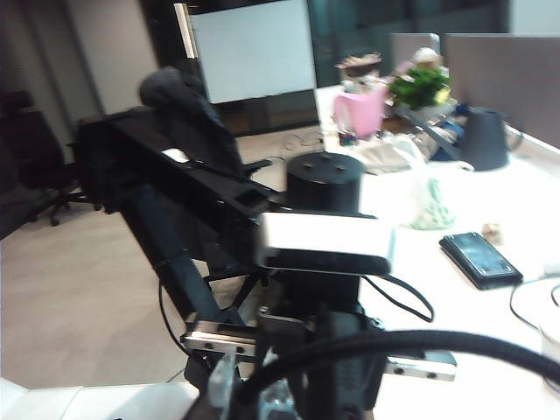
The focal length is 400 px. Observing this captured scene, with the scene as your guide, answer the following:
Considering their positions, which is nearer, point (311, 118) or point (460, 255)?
point (460, 255)

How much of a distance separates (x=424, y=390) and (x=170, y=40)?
4.95 m

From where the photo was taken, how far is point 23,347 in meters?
1.95

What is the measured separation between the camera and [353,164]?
0.952 ft

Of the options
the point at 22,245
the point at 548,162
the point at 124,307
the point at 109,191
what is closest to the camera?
the point at 109,191

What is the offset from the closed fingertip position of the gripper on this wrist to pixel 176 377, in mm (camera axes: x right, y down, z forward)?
(-429, 643, 1514)

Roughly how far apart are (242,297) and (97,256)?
1.36m

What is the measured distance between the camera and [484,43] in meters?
1.62

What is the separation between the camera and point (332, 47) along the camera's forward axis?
4562 millimetres

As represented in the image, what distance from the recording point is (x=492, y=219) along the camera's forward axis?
0.94 m

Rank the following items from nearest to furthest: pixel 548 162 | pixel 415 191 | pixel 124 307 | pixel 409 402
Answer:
pixel 409 402, pixel 415 191, pixel 548 162, pixel 124 307

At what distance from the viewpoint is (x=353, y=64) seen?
2.30 m

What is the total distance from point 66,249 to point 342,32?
3.57m

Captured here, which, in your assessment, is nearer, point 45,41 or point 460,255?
point 460,255

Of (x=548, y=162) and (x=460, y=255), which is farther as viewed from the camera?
(x=548, y=162)

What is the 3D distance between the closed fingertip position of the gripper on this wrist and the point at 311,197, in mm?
186

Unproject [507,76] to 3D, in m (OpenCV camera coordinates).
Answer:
(0.819, -0.486, 1.469)

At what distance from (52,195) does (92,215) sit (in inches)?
19.87

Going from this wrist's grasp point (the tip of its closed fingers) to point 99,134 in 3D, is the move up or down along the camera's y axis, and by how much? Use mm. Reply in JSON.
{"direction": "up", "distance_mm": 121}

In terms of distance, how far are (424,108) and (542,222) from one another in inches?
31.17

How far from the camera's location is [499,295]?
2.258ft

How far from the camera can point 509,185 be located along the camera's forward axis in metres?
1.09

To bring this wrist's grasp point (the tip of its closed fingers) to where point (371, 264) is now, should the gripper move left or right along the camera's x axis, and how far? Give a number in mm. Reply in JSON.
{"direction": "right", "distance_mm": 55}

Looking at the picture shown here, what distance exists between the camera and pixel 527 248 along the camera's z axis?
0.81m

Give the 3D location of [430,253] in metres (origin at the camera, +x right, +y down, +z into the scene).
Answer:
(0.308, 0.095, 0.847)

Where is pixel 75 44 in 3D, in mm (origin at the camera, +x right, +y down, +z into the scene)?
(-2462, -1934, 4696)

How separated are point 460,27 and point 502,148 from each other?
3.72 m
